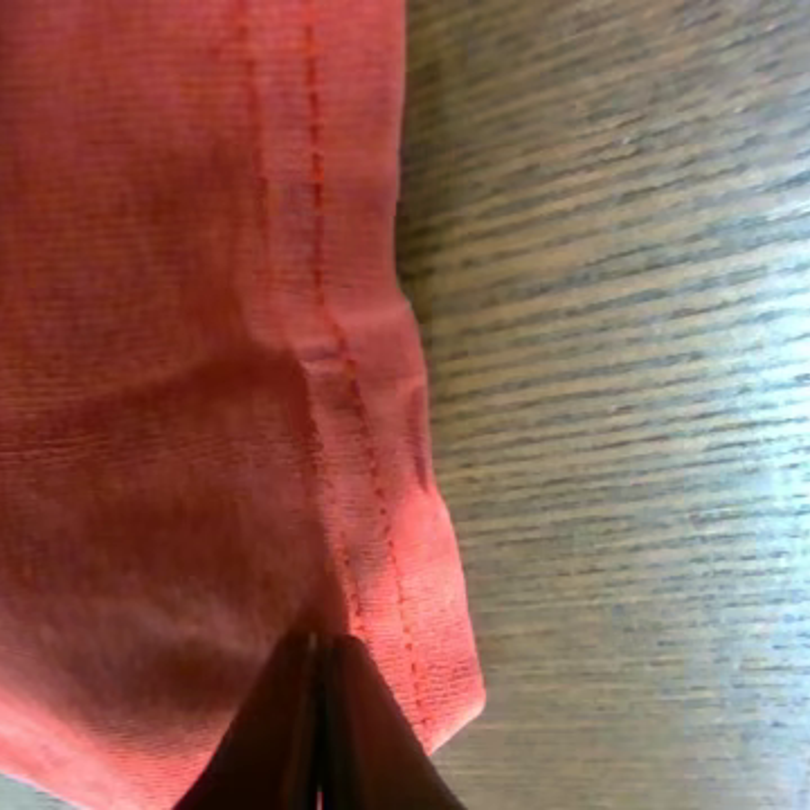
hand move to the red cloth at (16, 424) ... left by 1.4 inches, up by 1.3 inches, forward by 0.3 inches
